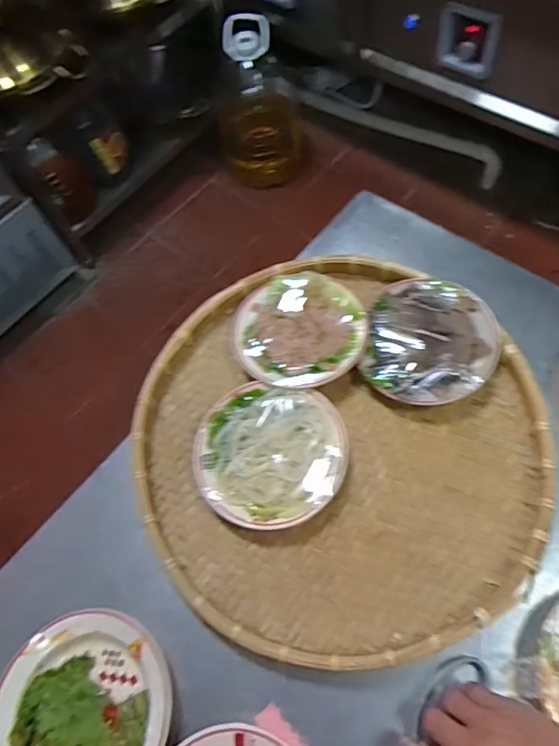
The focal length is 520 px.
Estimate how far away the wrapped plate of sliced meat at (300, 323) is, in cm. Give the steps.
Endpoints: (231, 332), (368, 332)
Actual size: about 16.1 cm
Apparent size = 368 - 231 = 137 px
Depth = focal length * actual size / apparent size = 520 * 16.1 / 137 = 61.1 cm
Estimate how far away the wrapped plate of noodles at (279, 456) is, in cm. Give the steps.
Endpoints: (192, 456), (348, 456)
Actual size: about 16.3 cm
Apparent size = 348 - 192 = 156 px
Depth = focal length * actual size / apparent size = 520 * 16.3 / 156 = 54.3 cm
